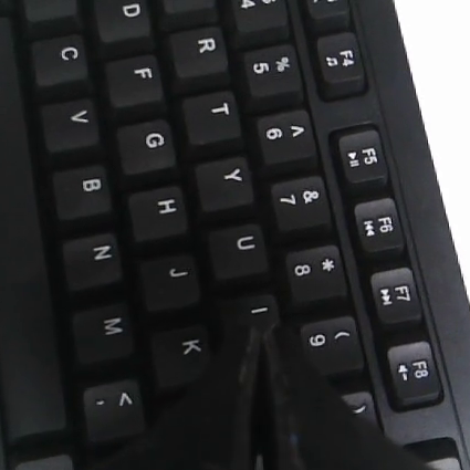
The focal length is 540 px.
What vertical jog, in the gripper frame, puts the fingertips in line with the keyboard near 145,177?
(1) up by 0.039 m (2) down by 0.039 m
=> (1) up by 0.039 m
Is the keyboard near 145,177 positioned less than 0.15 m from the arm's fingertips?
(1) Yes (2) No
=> (1) Yes
